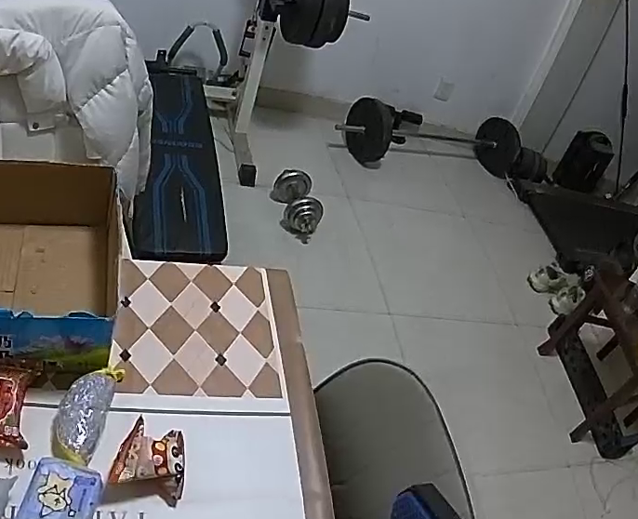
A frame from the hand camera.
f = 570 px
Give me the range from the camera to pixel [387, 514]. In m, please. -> Its depth is about 0.56 m.
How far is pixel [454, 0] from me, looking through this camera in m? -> Depth: 2.30 m.
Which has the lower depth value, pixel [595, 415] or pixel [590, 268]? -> The closer one is pixel [595, 415].
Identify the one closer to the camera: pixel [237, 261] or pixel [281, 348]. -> It looks like pixel [281, 348] is nearer.
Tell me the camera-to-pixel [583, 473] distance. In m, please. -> It's about 1.73 m away.
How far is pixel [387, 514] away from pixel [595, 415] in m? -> 1.54 m
